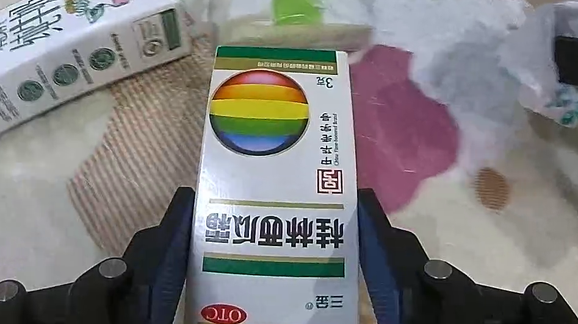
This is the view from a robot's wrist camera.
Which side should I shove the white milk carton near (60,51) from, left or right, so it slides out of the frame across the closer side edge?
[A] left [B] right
[B]
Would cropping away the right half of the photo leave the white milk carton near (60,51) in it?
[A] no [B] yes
[B]
